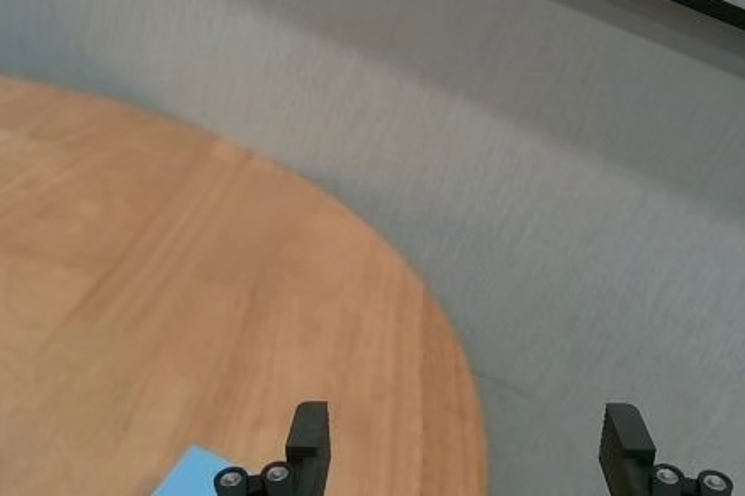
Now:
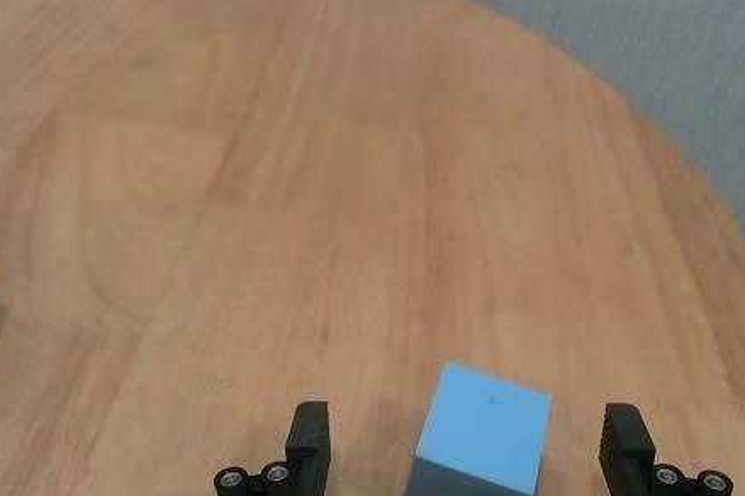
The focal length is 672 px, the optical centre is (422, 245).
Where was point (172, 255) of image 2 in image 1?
[27, 357]
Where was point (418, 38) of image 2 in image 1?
[274, 220]
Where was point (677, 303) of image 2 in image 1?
[403, 437]
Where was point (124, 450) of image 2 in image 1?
out of view
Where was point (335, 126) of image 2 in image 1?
[184, 279]
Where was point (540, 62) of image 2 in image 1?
[366, 250]
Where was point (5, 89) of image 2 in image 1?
out of view
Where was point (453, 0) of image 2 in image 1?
[314, 194]
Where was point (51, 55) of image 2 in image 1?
out of view
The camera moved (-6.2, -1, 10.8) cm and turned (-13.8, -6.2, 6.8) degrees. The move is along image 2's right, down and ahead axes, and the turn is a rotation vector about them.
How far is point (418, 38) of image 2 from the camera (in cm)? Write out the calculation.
Match in image 1: (274, 220)
Lens distortion: small
Without the rotation = (274, 220) rotated by (13.8, 6.2, -6.8) degrees = (333, 70)
Parallax in x = 333 - 418 = -85 px
Pixels from centre = 333 - 422 = -89 px
Depth = (focal length · move right - pixels from centre · move ahead) / parallax = (672 · (-6.2) - (-89) · 10.8) / (-85) = (-4166.4 - (-961.2)) / (-85) = -3205.2 / (-85) = 37.7 cm
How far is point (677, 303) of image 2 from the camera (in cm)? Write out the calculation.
Match in image 1: (403, 437)
Lens distortion: small
Without the rotation = (403, 437) rotated by (13.8, 6.2, -6.8) degrees = (488, 267)
Parallax in x = 488 - 677 = -189 px
Pixels from centre = 488 - 422 = 66 px
Depth = (focal length · move right - pixels from centre · move ahead) / parallax = (672 · (-6.2) - 66 · 10.8) / (-189) = (-4166.4 - 712.8) / (-189) = -4879.2 / (-189) = 25.8 cm
